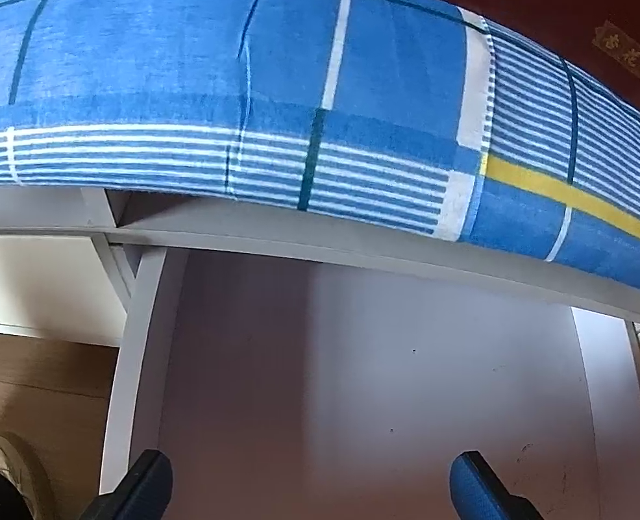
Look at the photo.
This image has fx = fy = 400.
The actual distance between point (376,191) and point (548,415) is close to 34.1 cm.
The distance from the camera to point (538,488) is 27.1 cm.
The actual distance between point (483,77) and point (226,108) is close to 6.3 cm.
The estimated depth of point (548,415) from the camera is 31.7 cm.
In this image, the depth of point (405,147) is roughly 9.0 cm.
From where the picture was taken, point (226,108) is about 8.4 cm away.
